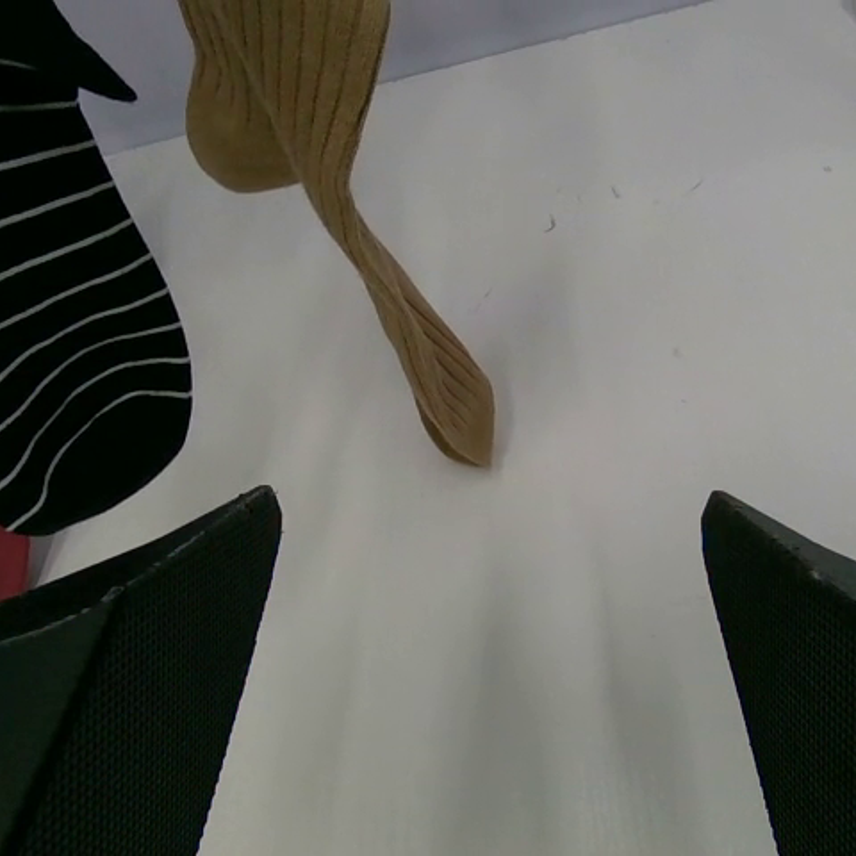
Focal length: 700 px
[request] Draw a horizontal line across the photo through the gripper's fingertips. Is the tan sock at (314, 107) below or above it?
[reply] The tan sock at (314, 107) appears above the gripper's fingertips in the photo.
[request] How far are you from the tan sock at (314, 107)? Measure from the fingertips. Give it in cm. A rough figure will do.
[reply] Looks like 11 centimeters.
